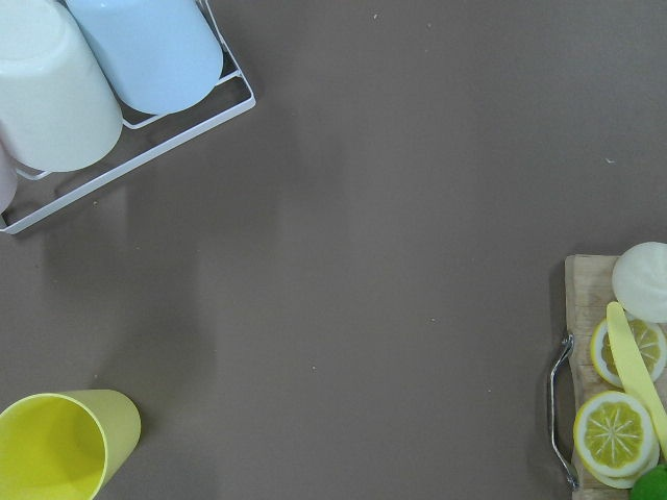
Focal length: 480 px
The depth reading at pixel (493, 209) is 0.398m.
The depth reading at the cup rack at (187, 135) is 0.397m.
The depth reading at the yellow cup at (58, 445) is 0.351m.
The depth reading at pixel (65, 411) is 0.358m.
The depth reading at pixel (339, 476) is 0.369m.
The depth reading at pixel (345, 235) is 0.393m.
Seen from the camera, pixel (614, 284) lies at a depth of 0.363m.
